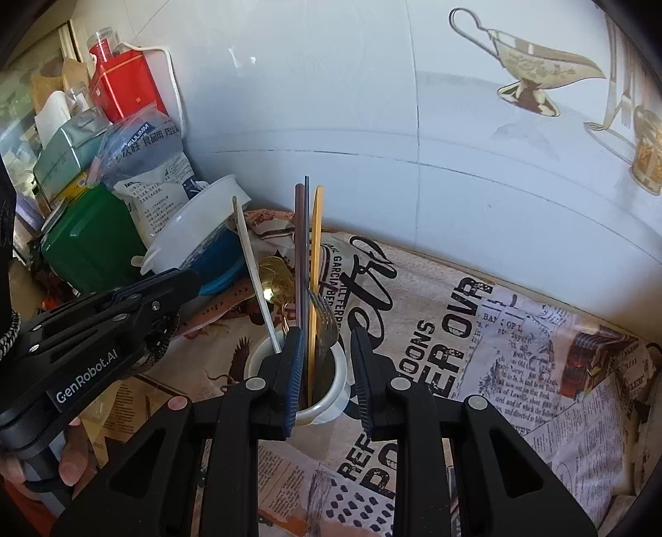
Prompt: Can you tell how far the bowl at (x=219, y=269) is from the camera?
Response: About 0.355 m.

Prompt: Along the camera's viewing axis, how much farther is pixel (x=383, y=305) than the flat handle at (x=252, y=269)?
Response: by 0.126 m

Prompt: How far from the camera would you say the spoon at (x=276, y=281) is?
Response: 0.211 m.

Prompt: Kindly provide the distance between the flat handle at (x=252, y=269) and the printed cloth at (x=475, y=351).
Response: It's about 0.268 m.

Prompt: Checking: how far is the tilted tub at (x=194, y=231) from the fork at (x=325, y=318)?
Response: 0.184 m

Prompt: Next, the distance between the spoon at (x=276, y=281) and the tiled wall at (x=372, y=123).
Response: roughly 0.176 m

Prompt: Do you think the printed cloth at (x=475, y=351) or pixel (x=271, y=191) is closer to the camera?
Response: The printed cloth at (x=475, y=351), I think.

